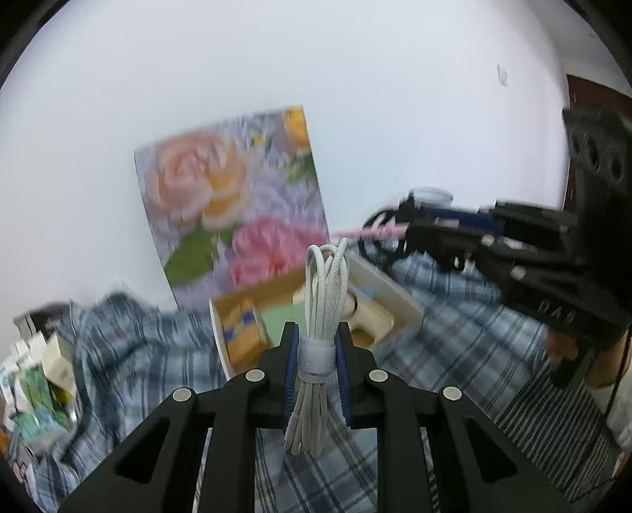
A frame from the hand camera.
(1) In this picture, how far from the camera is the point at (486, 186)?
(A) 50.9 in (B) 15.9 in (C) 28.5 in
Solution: (C) 28.5 in
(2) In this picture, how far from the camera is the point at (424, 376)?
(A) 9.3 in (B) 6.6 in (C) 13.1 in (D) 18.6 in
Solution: (A) 9.3 in
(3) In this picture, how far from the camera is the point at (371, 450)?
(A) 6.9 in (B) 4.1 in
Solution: (A) 6.9 in
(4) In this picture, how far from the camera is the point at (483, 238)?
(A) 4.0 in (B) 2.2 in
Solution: (A) 4.0 in
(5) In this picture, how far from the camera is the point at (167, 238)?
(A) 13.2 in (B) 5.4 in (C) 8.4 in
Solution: (A) 13.2 in
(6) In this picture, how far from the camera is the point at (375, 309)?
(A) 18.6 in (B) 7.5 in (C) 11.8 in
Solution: (C) 11.8 in
